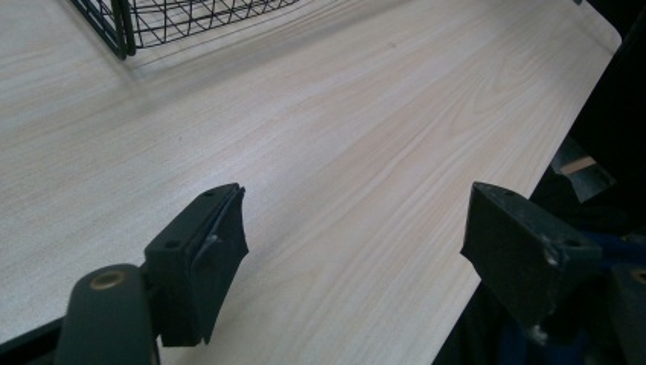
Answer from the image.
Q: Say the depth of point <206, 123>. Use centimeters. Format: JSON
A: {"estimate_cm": 16.7}
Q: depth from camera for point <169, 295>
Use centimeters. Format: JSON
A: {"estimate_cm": 6.7}
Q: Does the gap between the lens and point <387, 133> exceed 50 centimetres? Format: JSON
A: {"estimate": false}
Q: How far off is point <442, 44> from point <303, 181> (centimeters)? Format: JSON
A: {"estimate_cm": 18.9}
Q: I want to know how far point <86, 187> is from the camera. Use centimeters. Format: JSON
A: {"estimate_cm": 13.5}
